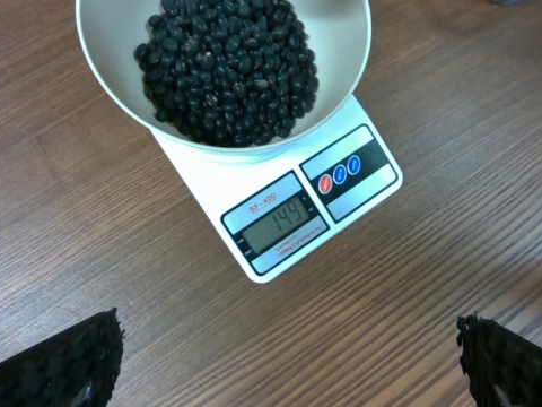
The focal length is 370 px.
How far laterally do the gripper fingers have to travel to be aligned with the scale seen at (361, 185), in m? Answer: Right 0.050 m
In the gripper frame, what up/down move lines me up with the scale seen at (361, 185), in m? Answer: Down 0.046 m
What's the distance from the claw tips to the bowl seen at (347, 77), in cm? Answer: 18.1 cm
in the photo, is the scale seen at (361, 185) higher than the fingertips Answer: Yes
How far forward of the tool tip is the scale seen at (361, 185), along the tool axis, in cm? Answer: 20.4 cm
